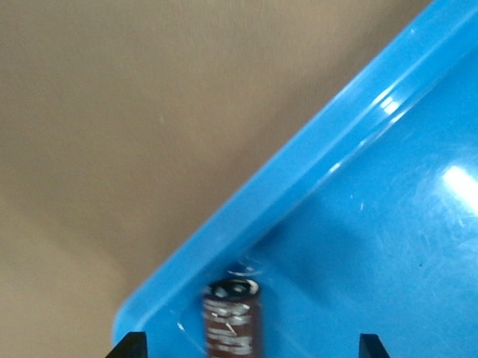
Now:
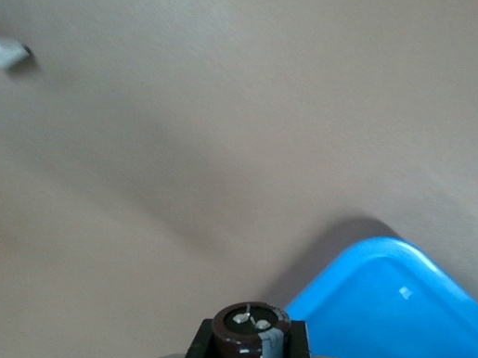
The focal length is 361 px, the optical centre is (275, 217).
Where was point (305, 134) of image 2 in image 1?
out of view
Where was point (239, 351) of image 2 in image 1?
moved
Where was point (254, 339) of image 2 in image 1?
moved
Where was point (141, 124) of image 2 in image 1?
out of view
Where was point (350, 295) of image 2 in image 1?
[452, 117]
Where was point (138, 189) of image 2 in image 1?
out of view
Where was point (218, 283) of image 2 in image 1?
[226, 87]
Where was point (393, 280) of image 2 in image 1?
out of view
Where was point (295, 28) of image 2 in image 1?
out of view
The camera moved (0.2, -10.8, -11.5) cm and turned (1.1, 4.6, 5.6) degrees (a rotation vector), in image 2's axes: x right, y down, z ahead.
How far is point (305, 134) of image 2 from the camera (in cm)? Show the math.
Same point in image 1: out of view, so can't triangulate
Estimated depth ~ 25.3 cm
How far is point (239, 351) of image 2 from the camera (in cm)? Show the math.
Same point in image 1: it moved, so can't triangulate
Estimated depth ~ 12.8 cm
